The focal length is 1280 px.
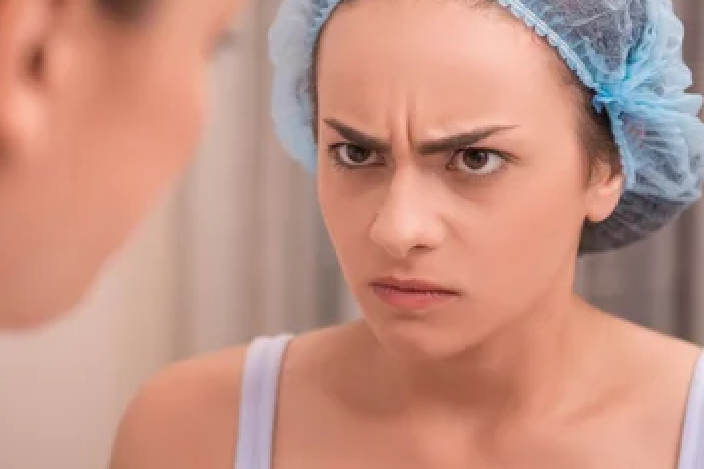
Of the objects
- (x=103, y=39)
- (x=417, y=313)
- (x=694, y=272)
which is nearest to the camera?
(x=103, y=39)

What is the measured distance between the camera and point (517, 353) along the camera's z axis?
1127 millimetres

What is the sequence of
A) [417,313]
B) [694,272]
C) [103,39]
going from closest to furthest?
[103,39] → [417,313] → [694,272]

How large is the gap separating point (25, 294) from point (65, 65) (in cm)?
12

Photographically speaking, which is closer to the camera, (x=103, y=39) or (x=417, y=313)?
(x=103, y=39)

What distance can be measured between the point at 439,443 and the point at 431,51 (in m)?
0.36

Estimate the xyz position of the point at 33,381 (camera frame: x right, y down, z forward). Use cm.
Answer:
(-50, 23, 202)

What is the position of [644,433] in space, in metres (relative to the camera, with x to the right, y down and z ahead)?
(0.25, 0.17, 1.12)

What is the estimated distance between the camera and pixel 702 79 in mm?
1933

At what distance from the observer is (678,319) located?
2.05 m

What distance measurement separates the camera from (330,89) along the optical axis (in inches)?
40.5

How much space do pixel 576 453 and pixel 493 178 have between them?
27 centimetres

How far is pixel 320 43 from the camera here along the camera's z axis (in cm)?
107

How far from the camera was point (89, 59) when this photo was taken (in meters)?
0.52

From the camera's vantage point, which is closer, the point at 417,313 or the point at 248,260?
the point at 417,313

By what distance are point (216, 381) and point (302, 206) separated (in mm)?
794

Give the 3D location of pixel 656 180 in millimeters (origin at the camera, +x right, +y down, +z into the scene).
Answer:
(265, -47, 1123)

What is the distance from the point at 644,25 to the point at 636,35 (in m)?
0.01

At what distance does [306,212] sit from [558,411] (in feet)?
2.92

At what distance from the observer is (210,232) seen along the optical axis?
2014 mm

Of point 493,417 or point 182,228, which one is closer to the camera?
point 493,417

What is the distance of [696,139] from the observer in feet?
3.65

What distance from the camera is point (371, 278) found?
40.1 inches
